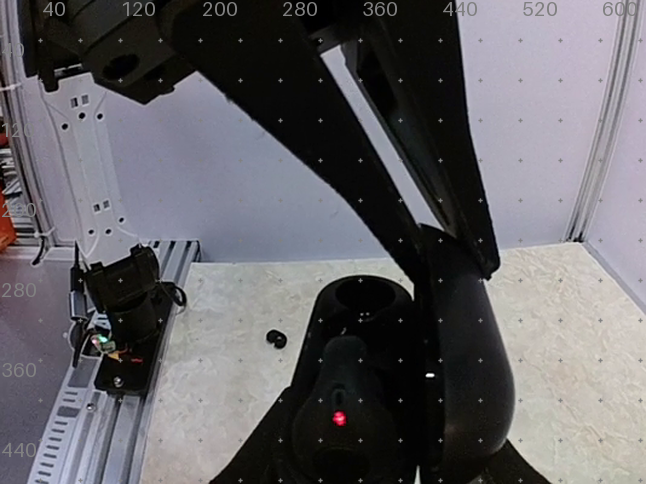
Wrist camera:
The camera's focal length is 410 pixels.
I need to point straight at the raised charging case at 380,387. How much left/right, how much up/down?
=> 0.1 centimeters right / 2.3 centimeters up.
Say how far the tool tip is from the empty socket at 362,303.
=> Around 2.6 centimeters.
